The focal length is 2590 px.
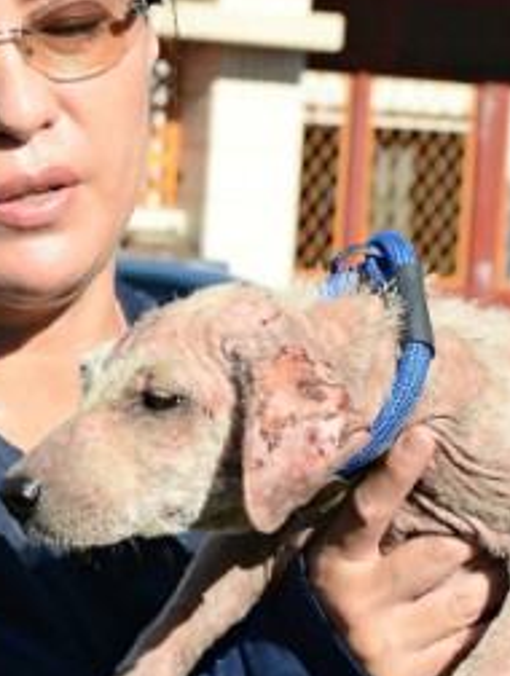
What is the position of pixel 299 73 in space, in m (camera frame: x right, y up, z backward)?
(0.38, 2.30, -22.85)

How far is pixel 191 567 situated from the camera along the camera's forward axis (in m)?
2.47

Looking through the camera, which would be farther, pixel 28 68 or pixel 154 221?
pixel 154 221

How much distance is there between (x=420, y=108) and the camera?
25.0 meters

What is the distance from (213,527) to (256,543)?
4 centimetres

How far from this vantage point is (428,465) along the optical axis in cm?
248

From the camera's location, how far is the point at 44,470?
2.34 m

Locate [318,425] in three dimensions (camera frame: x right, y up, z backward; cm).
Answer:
(6, -8, -234)

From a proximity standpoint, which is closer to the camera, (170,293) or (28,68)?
(28,68)

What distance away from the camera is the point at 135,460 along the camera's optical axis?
7.78 feet

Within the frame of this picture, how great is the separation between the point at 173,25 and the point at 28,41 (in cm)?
76

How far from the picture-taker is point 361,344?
248 cm

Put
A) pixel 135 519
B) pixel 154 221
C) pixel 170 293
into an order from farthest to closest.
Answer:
pixel 154 221 > pixel 170 293 > pixel 135 519

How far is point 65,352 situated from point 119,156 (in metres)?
0.22

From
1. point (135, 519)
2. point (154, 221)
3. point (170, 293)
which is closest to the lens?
point (135, 519)

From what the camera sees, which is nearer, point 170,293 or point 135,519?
point 135,519

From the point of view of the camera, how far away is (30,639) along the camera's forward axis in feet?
8.28

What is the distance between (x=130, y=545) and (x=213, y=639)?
0.26m

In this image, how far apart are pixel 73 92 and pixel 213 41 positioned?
1960 centimetres

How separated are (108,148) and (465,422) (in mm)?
466

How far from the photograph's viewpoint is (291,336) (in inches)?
95.7

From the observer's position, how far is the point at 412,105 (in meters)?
24.9

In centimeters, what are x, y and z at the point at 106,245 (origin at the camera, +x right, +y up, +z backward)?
(-15, 10, -270)
